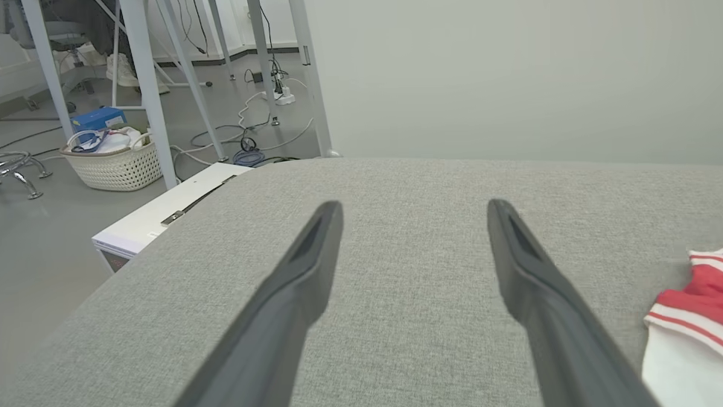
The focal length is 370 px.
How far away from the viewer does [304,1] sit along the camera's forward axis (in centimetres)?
61.6

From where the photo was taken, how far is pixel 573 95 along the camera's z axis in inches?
22.14

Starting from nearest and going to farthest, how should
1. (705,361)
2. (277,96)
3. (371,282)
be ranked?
(705,361) < (371,282) < (277,96)

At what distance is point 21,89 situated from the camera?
8.229 ft

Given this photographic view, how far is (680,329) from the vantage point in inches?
7.83

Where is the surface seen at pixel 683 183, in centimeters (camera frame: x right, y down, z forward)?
(32.4, -1.9, 32.7)

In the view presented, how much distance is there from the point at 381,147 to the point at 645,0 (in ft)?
1.614

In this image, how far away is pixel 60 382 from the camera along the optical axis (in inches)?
10.28

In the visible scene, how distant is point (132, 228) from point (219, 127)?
1081mm

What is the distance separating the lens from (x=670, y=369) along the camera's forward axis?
18.4cm

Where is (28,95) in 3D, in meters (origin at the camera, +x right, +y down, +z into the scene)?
(-2.223, -0.721, 2.525)

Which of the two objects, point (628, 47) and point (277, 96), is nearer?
point (628, 47)

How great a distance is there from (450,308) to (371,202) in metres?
0.151

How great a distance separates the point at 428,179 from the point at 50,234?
4.260 feet

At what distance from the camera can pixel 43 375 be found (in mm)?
271

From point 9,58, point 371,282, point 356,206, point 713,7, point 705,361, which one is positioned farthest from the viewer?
point 9,58

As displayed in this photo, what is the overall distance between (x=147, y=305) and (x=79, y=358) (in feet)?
0.173

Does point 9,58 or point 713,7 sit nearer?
point 713,7

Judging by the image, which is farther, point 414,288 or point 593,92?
point 593,92

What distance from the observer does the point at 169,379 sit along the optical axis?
0.803 feet

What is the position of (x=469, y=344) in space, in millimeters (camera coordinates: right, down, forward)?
(67, 87, 222)

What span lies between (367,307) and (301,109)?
1.728m

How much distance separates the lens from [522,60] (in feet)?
1.827
